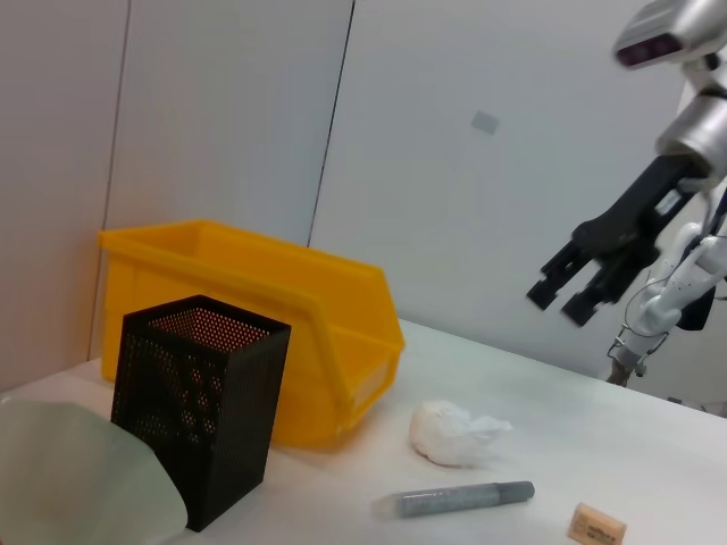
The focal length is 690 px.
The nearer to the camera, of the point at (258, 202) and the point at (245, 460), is the point at (245, 460).
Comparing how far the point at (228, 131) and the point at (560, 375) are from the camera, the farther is the point at (560, 375).
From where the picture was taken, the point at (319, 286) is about 60.4 centimetres away.
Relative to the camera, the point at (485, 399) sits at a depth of 67.9 centimetres.
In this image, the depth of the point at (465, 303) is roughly 87.5 centimetres.
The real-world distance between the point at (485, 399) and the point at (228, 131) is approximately 36.3 centimetres.
